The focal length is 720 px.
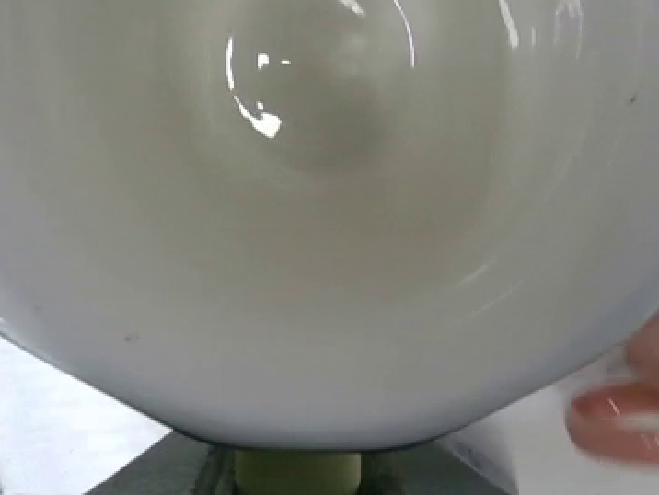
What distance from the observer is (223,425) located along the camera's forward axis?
7.0 cm

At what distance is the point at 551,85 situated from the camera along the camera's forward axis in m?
0.077

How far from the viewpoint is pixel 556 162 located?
7.6 cm

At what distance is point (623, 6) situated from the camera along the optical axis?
6.9cm

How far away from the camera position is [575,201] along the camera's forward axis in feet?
0.246

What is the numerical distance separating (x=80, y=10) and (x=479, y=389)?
0.188ft

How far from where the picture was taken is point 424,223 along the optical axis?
8.1cm

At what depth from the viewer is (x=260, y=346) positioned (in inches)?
2.83

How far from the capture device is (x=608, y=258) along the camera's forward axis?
2.87 inches

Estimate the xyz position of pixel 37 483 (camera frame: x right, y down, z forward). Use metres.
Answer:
(-0.108, 0.087, 0.255)

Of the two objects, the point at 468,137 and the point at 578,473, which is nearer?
the point at 468,137

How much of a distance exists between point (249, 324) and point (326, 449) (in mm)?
15

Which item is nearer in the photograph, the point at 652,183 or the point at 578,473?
the point at 652,183

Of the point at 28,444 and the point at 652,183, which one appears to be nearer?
the point at 652,183

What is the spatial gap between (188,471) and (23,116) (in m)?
0.045

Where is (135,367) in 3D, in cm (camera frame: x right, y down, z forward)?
(-1.9, 1.2, 7.0)

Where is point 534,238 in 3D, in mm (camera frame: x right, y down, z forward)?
(21, -1, 76)

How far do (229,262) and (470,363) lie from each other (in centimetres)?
2.7

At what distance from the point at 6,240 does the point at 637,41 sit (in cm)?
6.4

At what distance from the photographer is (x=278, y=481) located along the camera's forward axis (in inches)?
3.38
